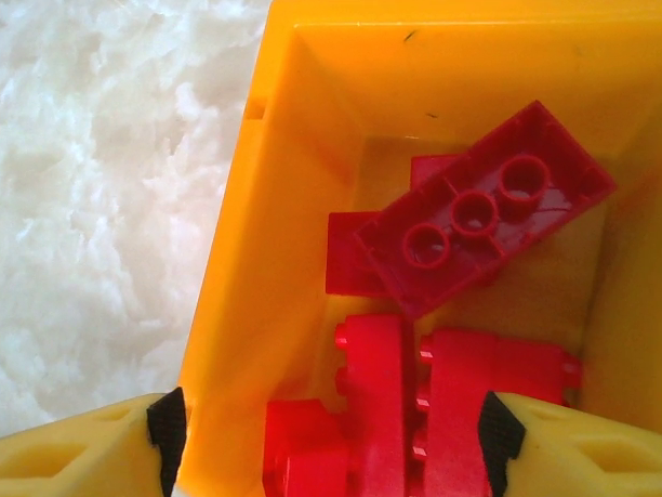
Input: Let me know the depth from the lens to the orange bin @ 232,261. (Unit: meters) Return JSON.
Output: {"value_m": 0.131}
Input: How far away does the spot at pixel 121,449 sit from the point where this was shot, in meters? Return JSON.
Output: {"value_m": 0.069}
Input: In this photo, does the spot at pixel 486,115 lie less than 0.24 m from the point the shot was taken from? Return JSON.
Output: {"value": true}
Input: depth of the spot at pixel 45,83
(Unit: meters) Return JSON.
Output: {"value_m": 0.277}
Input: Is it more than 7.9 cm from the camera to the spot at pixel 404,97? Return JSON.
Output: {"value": true}
